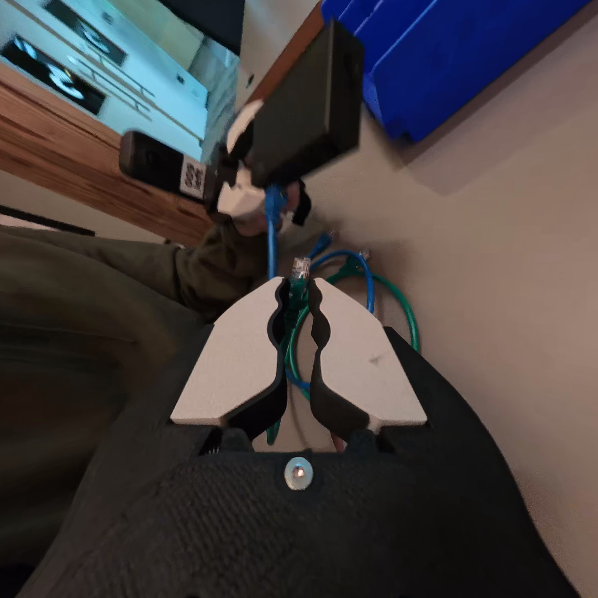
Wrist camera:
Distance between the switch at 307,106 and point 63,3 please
208.6 in.
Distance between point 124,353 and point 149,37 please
226.9 in.
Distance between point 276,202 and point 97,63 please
184.7 in.
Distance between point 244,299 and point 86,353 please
13.5 in.
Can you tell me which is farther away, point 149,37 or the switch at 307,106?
Point 149,37.
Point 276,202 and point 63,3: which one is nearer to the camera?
Point 276,202.
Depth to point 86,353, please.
13.0 in.
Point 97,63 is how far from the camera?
120.2 in.
